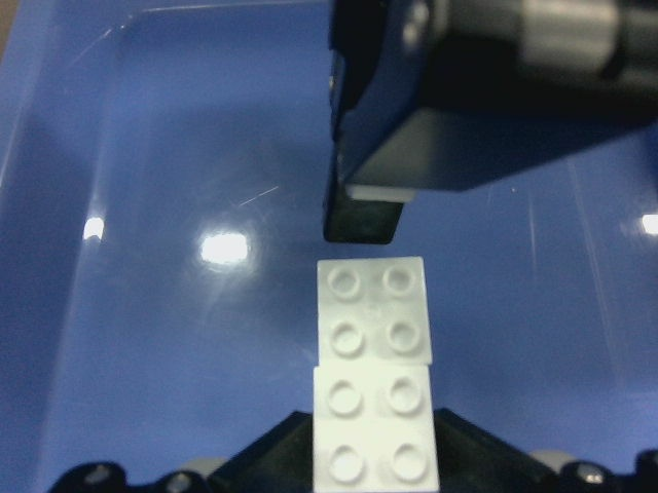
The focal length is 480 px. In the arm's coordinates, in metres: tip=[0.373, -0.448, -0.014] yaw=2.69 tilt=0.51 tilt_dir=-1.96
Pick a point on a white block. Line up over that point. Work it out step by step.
White block: pixel (371, 298)
Where the gripper would land: (366, 418)
Error right in the picture ≈ 0.002 m
Error up in the picture ≈ 0.030 m
Picture right, in the arm's axes = (cos(yaw), sin(yaw)) = (cos(2.69), sin(2.69)) = (-0.900, 0.436)
Picture up, in the arm's axes = (-sin(yaw), cos(yaw)) = (-0.436, -0.900)
Move = error right * picture right + error up * picture up = 0.002 * (-0.900, 0.436) + 0.030 * (-0.436, -0.900) = (-0.015, -0.026) m
New position = tip + move = (0.373, -0.448) + (-0.015, -0.026) = (0.358, -0.474) m
Distance to move = sqrt((-0.015)^2 + (-0.026)^2) = 0.030 m
Lined up before the move (within 0.02 m)? 0.030 >= 0.02, so no
